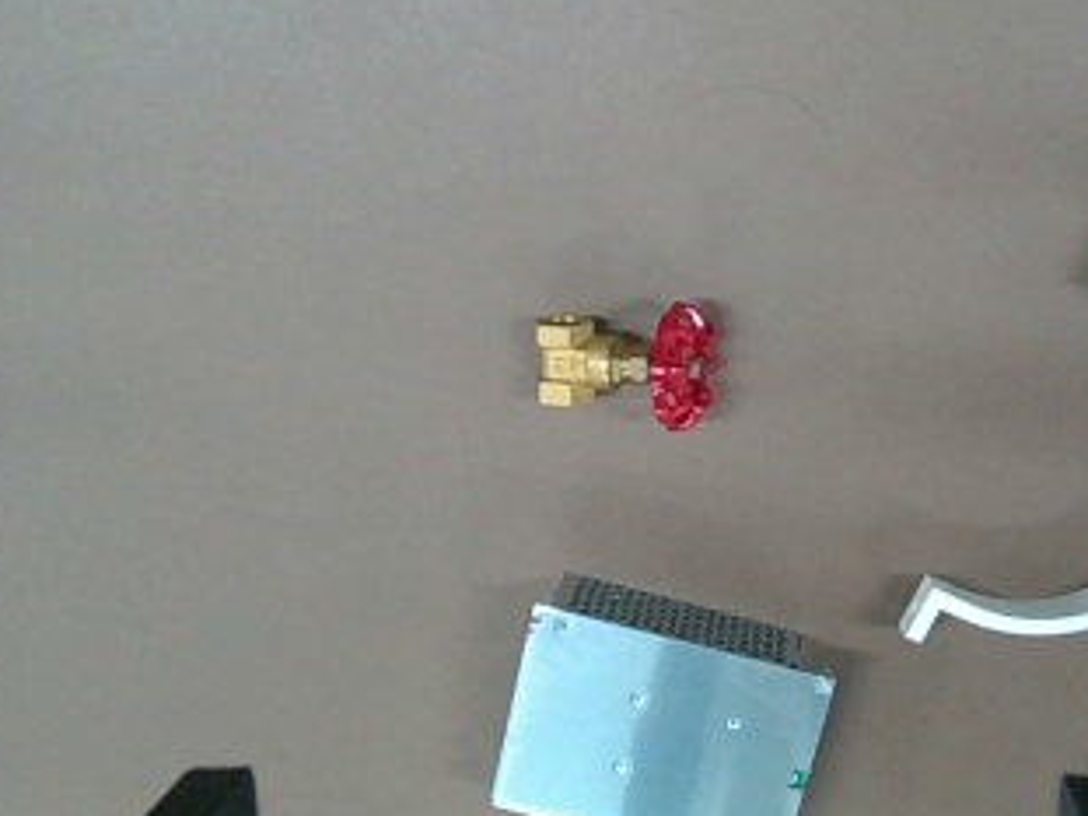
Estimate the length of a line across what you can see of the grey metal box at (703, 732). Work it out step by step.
Actual size ≈ 13.0 cm
Edges: (514, 685), (813, 760)
Size in the image = √((813 - 514)² + (760 - 685)²) = 308 px
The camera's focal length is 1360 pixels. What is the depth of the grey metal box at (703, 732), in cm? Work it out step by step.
Distance from the camera = focal length · actual size / size in the image = 1360 · 13.0 / 308 = 57.4 cm
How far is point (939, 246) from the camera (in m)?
0.561
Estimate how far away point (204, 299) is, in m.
0.580
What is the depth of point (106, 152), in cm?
56.8
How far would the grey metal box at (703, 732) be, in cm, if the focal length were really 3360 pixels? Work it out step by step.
Distance from the camera = focal length · actual size / size in the image = 3360 · 13.0 / 308 = 141.8 cm
